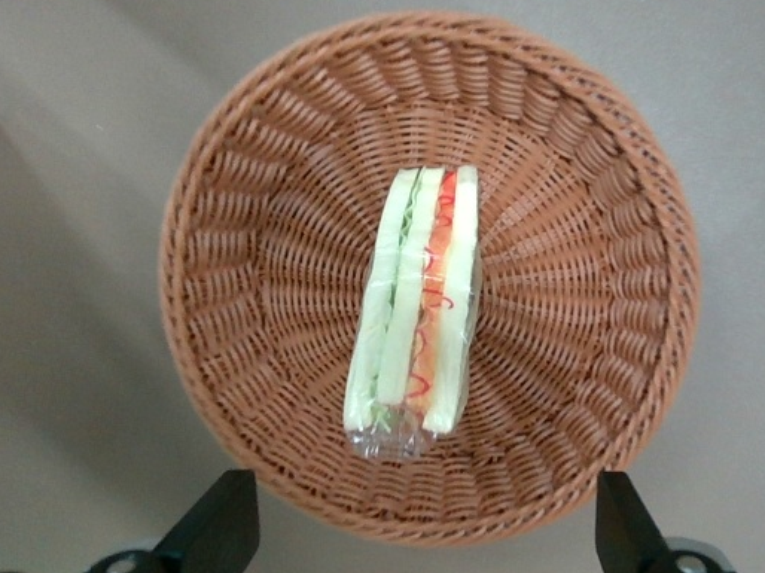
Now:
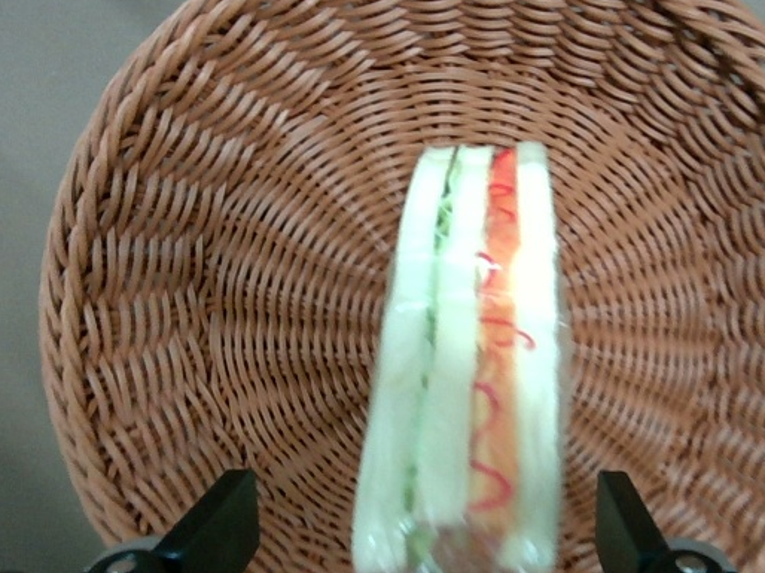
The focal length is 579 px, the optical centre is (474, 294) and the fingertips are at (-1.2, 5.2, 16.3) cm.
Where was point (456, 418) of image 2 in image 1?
[402, 348]
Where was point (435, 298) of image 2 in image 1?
[396, 277]
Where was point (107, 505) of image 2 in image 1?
[206, 402]
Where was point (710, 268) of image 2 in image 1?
[605, 246]
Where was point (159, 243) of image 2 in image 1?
[228, 236]
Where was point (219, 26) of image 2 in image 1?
[260, 99]
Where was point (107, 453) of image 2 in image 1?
[205, 371]
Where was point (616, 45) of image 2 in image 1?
[526, 96]
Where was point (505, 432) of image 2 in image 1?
[428, 356]
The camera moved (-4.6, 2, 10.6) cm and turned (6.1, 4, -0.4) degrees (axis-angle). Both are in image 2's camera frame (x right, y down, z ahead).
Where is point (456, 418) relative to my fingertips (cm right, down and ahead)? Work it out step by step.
Match in image 1: (402, 348)
Lens distortion: small
With the camera's turn undone = (402, 348) rotated by (-6.1, -4, 0.4) degrees = (358, 411)
Shift in x = 358 - 456 = -98 px
Pixels from centre = 358 - 474 = -116 px
Depth = (focal length * move right - pixels from centre * move ahead) / shift = (579 * (-4.6) - (-116) * 10.6) / (-98) = (-2663.4 - (-1229.6)) / (-98) = -1433.8 / (-98) = 14.6 cm
Right of the camera = (x - centre x) * depth / focal length = (456 - 474) * 14.6 / 579 = -0.5 cm
Down from the camera = (y - centre y) * depth / focal length = (418 - 294) * 14.6 / 579 = 3.1 cm
Offset = (right, down, depth) - fingertips = (-0.5, 3.1, 14.6) - (-1.2, 5.2, 16.3) = (0.7, -2.1, -1.7) cm
Between the fingers? no
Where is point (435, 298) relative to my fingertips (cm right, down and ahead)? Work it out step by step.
Match in image 1: (396, 277)
Lens distortion: small
With the camera's turn undone = (396, 277) rotated by (-6.1, -4, 0.4) degrees = (354, 338)
Shift in x = 354 - 435 = -81 px
Pixels from centre = 354 - 474 = -120 px
Depth = (focal length * move right - pixels from centre * move ahead) / shift = (579 * (-4.6) - (-120) * 10.6) / (-81) = (-2663.4 - (-1272)) / (-81) = -1391.4 / (-81) = 17.2 cm
Right of the camera = (x - centre x) * depth / focal length = (435 - 474) * 17.2 / 579 = -1.2 cm
Down from the camera = (y - centre y) * depth / focal length = (298 - 294) * 17.2 / 579 = 0.1 cm
Offset = (right, down, depth) - fingertips = (-1.2, 0.1, 17.2) - (-1.2, 5.2, 16.3) = (0.0, -5.1, 0.9) cm
Between the fingers? no
